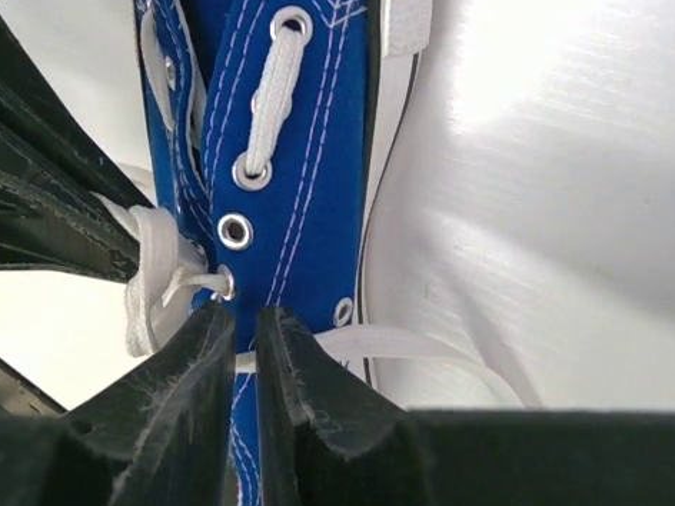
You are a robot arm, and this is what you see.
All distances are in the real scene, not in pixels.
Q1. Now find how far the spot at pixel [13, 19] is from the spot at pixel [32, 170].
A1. 16.1 cm

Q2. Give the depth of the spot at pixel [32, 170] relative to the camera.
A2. 12.9 cm

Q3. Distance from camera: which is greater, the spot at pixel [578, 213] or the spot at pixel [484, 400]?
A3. The spot at pixel [484, 400]

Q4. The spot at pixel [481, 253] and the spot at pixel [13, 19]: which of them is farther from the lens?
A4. The spot at pixel [13, 19]

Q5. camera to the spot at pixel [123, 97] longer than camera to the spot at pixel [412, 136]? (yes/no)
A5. Yes

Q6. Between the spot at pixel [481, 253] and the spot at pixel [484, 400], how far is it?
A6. 5.1 cm

